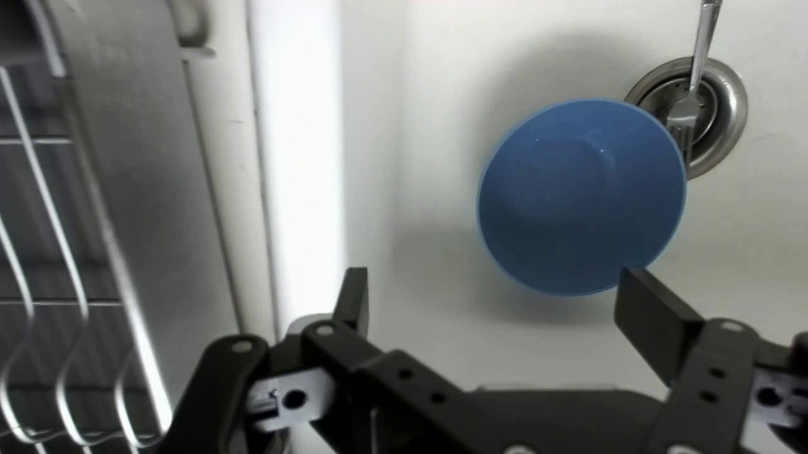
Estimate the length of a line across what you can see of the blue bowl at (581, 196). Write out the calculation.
Real size ≈ 16.7 cm
Opposite edges: (491, 255), (670, 137)
Size in pixels = √((670 - 491)² + (255 - 137)²) = 214 px
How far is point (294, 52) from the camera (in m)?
0.233
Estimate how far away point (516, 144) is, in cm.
41.6
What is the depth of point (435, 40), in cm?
39.1
